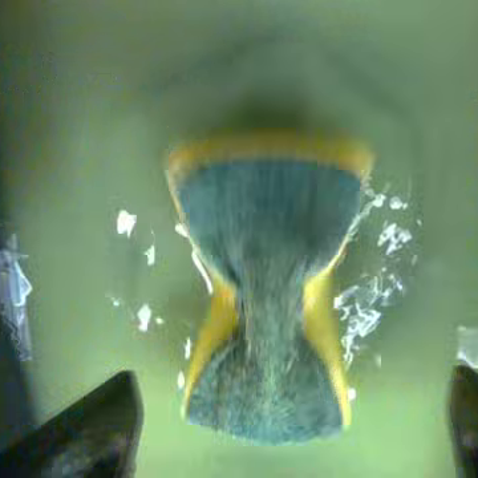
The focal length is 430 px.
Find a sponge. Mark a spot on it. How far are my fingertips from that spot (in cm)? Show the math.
Where the fingertips would meet: at (293, 392), depth ≈ 9.5 cm
Sponge: at (267, 306), depth ≈ 12.5 cm
Forward = object depth − fingertip depth = 12.5 − 9.5 = 3.0 cm
Right of the fingertips ≈ -0.8 cm
Down from the fingertips ≈ -1.5 cm
Straight-line distance = √(forward² + right² + down²) = √(3.0² + (-0.8)² + (-1.5)²) = 3.4 cm
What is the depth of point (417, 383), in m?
0.161
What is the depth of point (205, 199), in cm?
11.7
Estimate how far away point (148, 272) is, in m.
0.151
